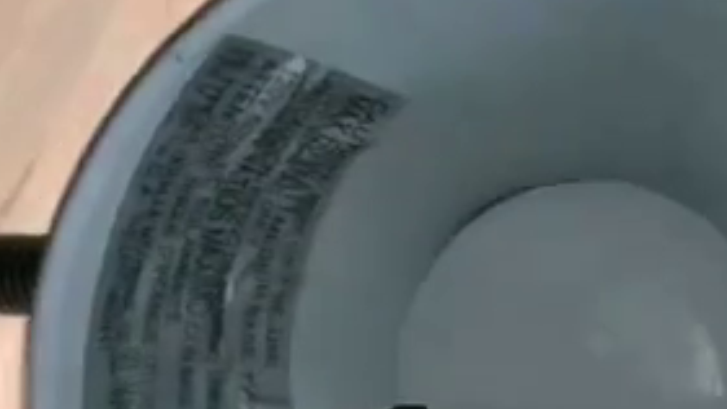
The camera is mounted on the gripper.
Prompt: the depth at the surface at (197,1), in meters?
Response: 0.522 m

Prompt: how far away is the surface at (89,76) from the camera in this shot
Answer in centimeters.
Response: 45.9 cm

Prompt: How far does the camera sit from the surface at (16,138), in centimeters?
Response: 42.4 cm

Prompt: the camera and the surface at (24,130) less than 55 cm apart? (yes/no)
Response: yes

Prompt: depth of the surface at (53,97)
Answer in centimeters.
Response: 44.1 cm

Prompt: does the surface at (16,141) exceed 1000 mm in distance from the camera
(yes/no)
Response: no

